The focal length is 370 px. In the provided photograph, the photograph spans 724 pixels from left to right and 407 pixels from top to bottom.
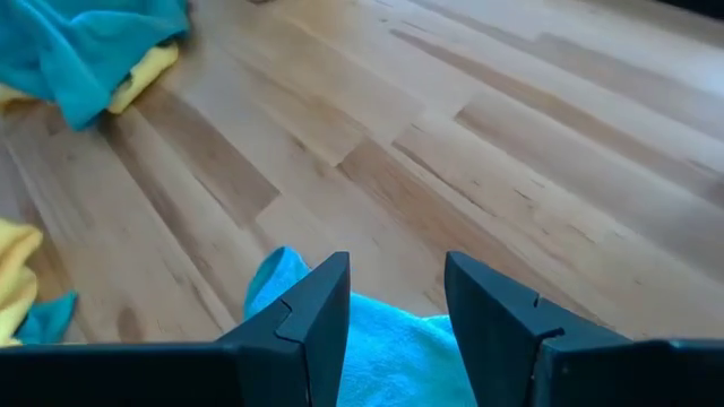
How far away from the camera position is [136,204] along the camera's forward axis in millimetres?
329

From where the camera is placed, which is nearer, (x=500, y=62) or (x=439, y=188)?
(x=439, y=188)

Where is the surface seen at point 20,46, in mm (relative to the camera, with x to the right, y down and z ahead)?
(-329, -148, 344)

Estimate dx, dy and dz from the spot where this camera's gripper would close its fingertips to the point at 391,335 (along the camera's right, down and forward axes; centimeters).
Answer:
(0.3, 5.7, 10.4)

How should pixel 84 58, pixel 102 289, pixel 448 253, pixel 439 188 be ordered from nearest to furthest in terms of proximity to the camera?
pixel 448 253, pixel 439 188, pixel 102 289, pixel 84 58

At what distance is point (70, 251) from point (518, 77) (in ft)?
1.36

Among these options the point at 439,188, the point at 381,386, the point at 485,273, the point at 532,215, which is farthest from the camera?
the point at 439,188

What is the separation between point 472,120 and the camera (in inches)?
11.32

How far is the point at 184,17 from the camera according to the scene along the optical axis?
415 millimetres

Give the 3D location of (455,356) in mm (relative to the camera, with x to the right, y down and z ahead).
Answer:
(47, 83, 200)

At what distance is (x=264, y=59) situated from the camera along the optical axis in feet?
1.23

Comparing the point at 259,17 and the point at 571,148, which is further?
the point at 259,17

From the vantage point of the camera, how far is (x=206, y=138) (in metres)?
0.34

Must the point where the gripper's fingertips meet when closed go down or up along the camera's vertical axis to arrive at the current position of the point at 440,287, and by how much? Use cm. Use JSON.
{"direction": "down", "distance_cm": 3.6}

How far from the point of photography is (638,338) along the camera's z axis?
8.19 inches

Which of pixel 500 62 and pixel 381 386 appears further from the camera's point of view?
pixel 500 62

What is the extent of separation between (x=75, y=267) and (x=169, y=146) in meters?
0.13

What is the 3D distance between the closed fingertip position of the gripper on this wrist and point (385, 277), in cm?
14.4

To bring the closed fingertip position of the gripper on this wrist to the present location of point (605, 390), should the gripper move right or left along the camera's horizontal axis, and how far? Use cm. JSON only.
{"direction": "right", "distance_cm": 1.9}

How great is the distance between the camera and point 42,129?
408 mm

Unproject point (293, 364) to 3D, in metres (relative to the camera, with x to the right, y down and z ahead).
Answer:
(-0.011, 0.022, 0.051)

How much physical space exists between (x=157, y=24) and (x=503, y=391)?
1.506 ft

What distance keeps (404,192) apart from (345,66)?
148mm

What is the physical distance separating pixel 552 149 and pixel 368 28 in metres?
0.21

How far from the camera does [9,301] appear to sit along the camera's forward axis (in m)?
0.28

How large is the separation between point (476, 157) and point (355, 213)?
0.10m

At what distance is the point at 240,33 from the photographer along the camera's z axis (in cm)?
40.1
